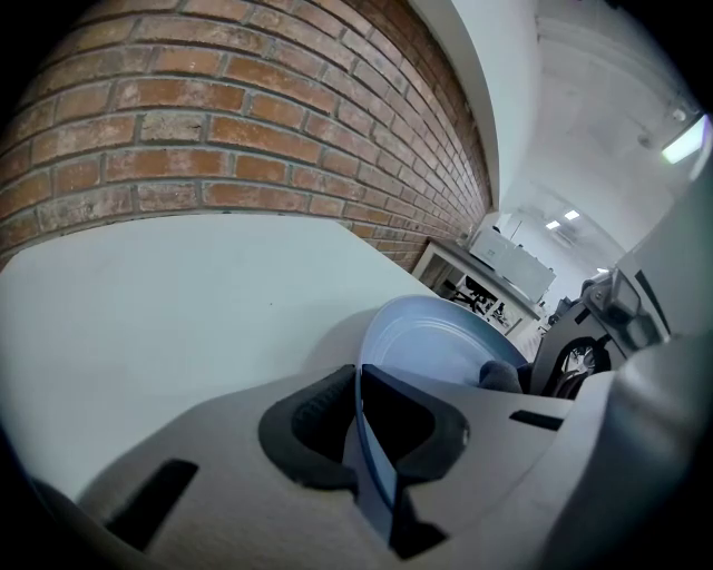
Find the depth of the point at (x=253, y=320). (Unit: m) The camera is 0.134m from the point at (x=253, y=320).
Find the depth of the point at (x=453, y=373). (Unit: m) The camera is 0.160m from the point at (x=453, y=373).
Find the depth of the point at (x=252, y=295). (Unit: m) The camera is 0.154m from the point at (x=252, y=295).
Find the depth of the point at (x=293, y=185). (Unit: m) The camera is 0.336m from the point at (x=293, y=185).
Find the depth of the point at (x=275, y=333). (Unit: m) The camera is 0.133m from the point at (x=275, y=333).
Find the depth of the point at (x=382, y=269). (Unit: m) The camera is 0.308m from the point at (x=382, y=269).
